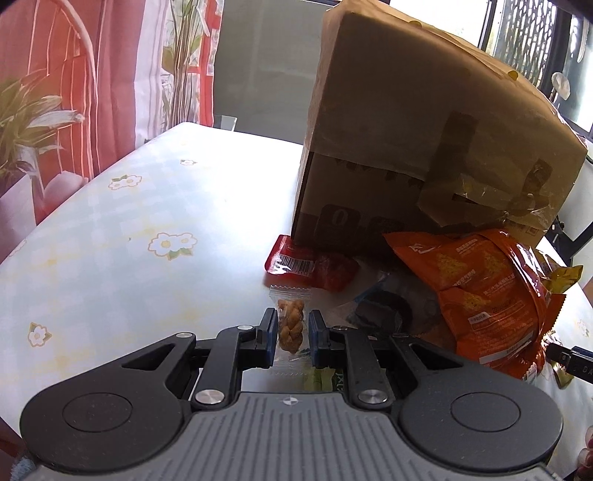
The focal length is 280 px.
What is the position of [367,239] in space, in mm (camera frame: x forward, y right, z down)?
(253, 71, -10)

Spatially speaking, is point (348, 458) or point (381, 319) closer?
point (348, 458)

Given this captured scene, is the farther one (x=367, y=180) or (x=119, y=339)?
(x=367, y=180)

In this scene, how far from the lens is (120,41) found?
273mm

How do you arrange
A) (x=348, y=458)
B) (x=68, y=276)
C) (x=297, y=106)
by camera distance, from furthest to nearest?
(x=297, y=106) → (x=68, y=276) → (x=348, y=458)

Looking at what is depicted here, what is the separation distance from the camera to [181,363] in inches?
3.04

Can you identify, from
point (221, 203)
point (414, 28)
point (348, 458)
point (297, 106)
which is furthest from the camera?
point (297, 106)

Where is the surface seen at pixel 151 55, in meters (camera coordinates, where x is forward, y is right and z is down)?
(0.372, -0.260, -0.364)

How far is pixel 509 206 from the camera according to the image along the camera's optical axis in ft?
0.662

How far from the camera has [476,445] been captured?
3.7 cm

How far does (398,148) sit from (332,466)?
210 mm

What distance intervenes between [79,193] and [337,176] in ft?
1.031

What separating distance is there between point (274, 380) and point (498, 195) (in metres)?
0.244

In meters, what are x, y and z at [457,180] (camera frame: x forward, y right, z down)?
(0.200, 0.142, -0.059)

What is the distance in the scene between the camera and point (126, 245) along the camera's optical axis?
225 millimetres

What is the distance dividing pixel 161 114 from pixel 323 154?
1.543ft

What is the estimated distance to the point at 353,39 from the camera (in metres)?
0.145

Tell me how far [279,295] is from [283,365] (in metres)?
0.061

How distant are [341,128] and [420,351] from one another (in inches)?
6.52

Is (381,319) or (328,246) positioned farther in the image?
(328,246)

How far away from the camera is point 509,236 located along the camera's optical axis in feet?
0.534

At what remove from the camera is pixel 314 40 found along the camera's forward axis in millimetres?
1108

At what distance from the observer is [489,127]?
0.165 meters
